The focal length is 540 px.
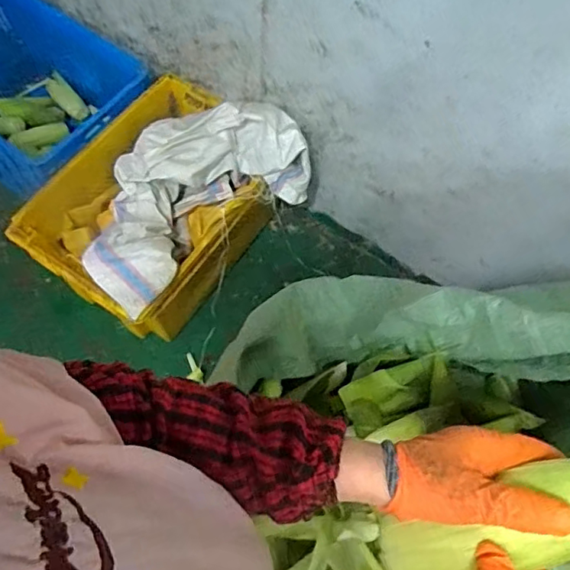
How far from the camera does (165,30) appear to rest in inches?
56.79

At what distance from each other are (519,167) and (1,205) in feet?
4.88

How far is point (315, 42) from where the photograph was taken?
1.09m

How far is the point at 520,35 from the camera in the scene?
0.84m

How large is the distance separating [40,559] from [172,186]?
1130mm

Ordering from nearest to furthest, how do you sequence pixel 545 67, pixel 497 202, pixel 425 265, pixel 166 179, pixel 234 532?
pixel 234 532
pixel 545 67
pixel 497 202
pixel 166 179
pixel 425 265

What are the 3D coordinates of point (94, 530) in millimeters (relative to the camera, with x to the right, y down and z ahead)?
(-87, 112, 245)

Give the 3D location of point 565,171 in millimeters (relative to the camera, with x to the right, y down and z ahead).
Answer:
(517, -209, 992)

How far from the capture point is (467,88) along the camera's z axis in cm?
95.9

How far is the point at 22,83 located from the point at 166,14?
2.707 ft

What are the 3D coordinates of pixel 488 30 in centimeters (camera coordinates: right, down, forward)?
(32.5, -40.5, 85.7)

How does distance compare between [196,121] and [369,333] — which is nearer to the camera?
[369,333]

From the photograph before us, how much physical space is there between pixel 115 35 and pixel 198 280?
2.597 feet

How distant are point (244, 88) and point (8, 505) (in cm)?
129.6

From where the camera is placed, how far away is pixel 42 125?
1841mm

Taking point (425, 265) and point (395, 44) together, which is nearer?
point (395, 44)

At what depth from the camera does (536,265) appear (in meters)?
1.18

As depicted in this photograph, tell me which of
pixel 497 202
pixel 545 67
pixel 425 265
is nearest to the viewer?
pixel 545 67

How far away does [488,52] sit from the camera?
88.2 cm

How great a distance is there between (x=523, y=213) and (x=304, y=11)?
23.80 inches

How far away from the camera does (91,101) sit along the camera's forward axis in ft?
6.19

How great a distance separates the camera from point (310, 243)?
161.3 centimetres

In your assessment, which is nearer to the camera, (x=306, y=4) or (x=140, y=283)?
(x=306, y=4)
